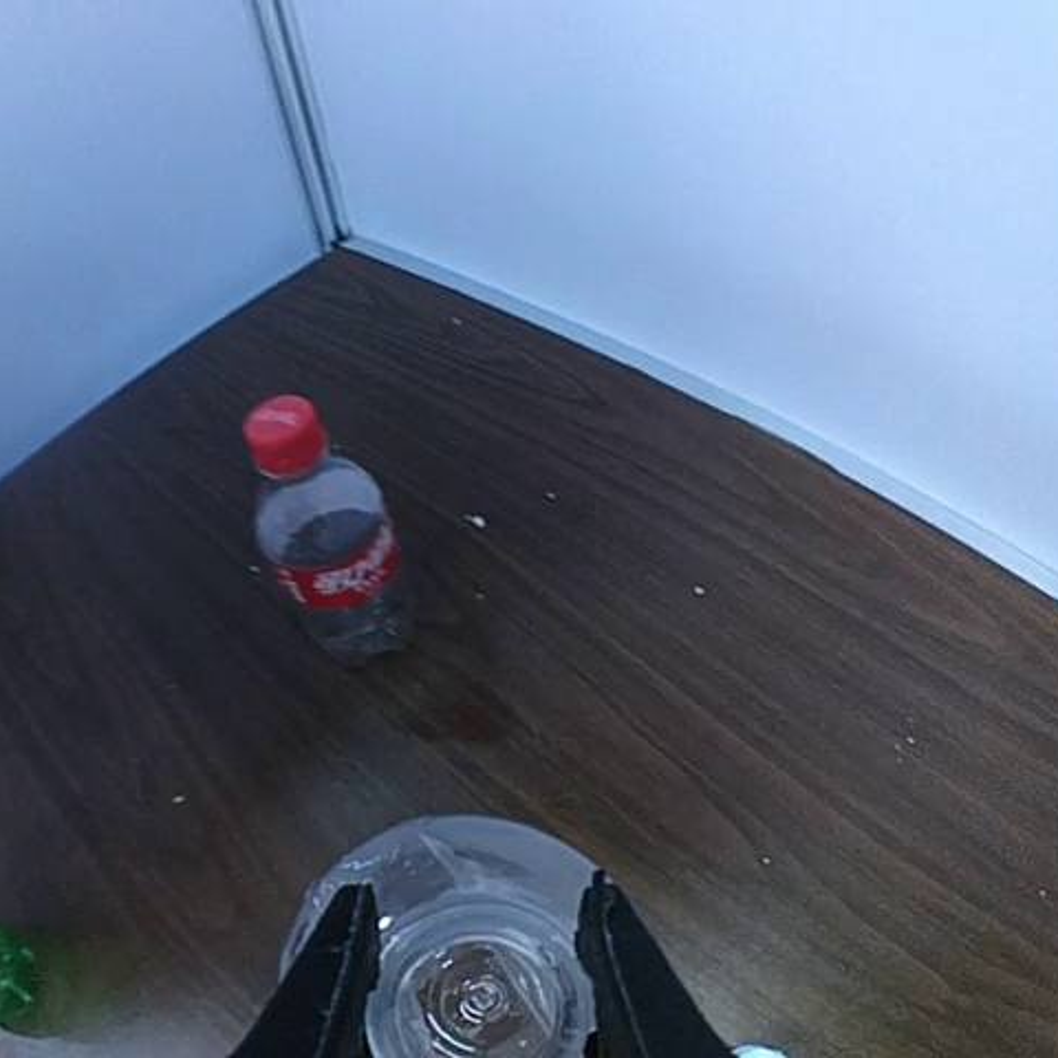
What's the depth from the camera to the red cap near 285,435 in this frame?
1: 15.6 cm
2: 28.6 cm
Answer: 2
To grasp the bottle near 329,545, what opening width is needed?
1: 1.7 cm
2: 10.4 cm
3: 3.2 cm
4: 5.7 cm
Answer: 4
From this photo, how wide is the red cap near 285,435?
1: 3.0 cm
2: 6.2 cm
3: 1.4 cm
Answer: 1
